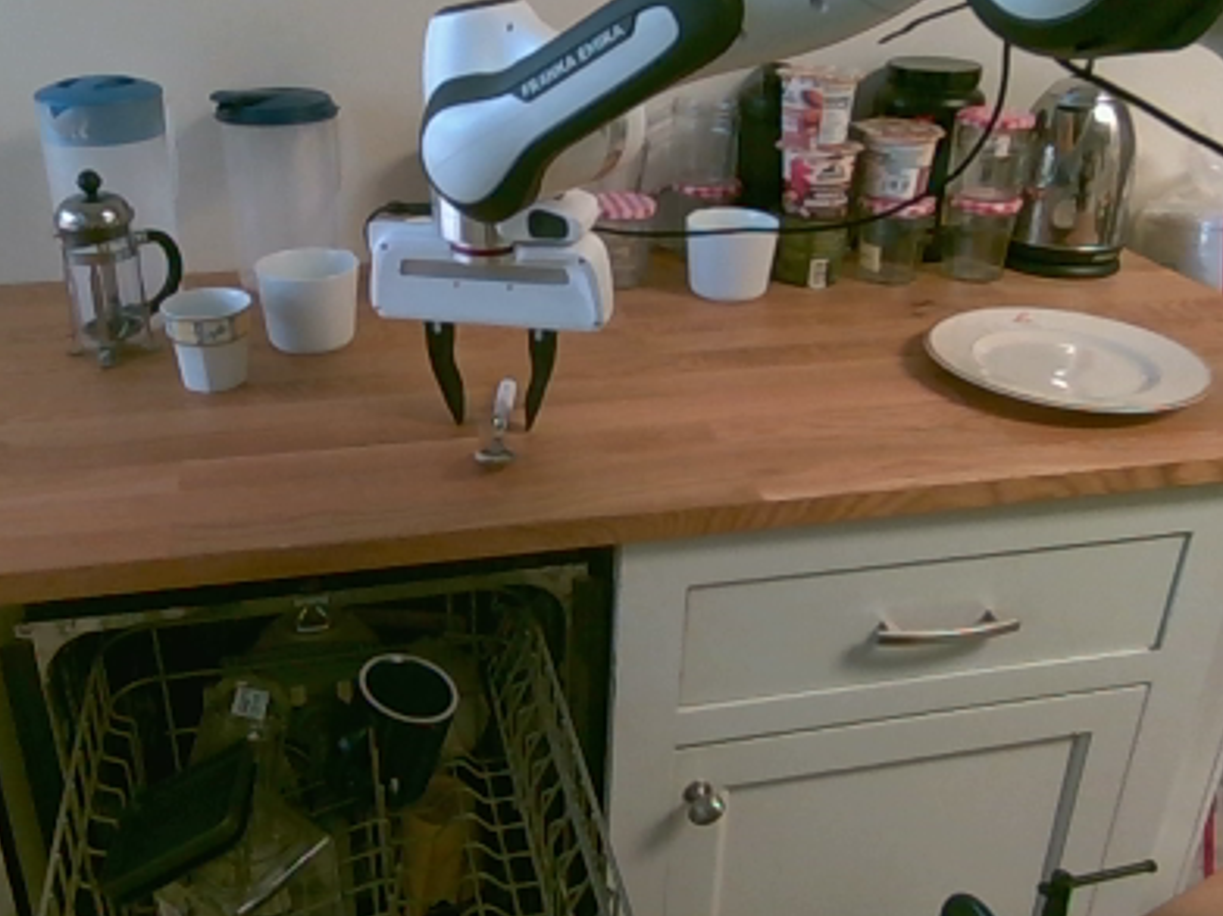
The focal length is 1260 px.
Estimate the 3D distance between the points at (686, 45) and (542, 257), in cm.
28.5
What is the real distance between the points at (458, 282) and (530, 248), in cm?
7.5
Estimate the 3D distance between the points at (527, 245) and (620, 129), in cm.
13.3
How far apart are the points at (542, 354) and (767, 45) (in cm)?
36.8
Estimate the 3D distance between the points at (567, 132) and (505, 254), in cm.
21.8
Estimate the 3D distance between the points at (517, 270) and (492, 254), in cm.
2.6
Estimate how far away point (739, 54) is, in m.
0.730
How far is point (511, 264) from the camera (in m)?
0.999
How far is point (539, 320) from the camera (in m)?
1.011
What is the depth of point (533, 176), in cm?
81.2
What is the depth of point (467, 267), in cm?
101.2
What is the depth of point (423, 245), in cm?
101.1
